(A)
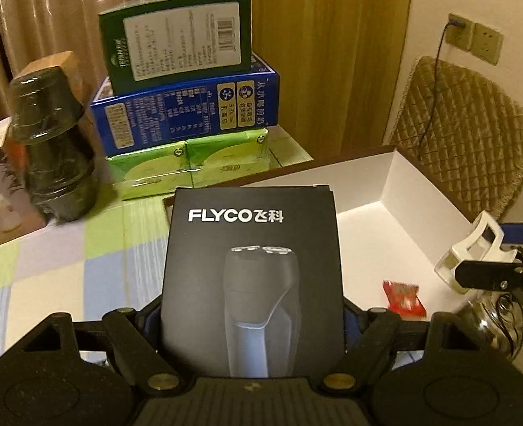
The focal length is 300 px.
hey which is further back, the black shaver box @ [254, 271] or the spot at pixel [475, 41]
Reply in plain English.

It's the spot at pixel [475, 41].

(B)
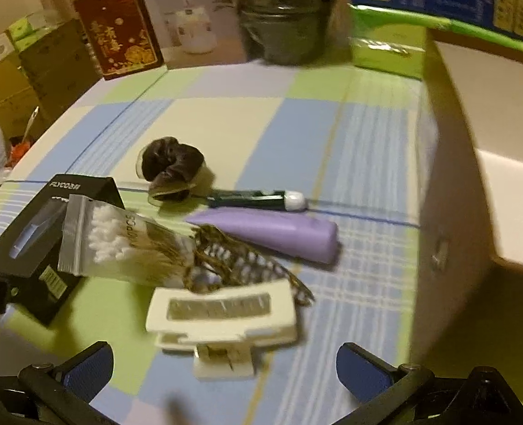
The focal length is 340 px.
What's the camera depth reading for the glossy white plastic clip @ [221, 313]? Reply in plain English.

About 18.5 centimetres from the camera.

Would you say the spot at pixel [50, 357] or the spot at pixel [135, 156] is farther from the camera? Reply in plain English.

Farther: the spot at pixel [135, 156]

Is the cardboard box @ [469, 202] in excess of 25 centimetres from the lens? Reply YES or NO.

NO

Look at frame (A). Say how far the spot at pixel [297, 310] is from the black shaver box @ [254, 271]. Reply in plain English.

approx 2.3 centimetres

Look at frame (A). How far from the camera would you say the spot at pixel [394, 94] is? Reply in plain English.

Approximately 85.6 centimetres.

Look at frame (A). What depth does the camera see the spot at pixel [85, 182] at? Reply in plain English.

Approximately 42.7 centimetres.

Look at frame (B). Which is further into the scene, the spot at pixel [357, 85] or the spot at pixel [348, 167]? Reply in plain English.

It's the spot at pixel [357, 85].

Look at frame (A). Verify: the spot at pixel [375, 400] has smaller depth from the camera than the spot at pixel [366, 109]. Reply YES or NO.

YES

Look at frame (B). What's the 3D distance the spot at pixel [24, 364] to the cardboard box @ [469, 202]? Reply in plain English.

Looks like 29.4 centimetres.

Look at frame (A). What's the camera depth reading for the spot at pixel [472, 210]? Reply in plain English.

I'd estimate 63.1 centimetres.

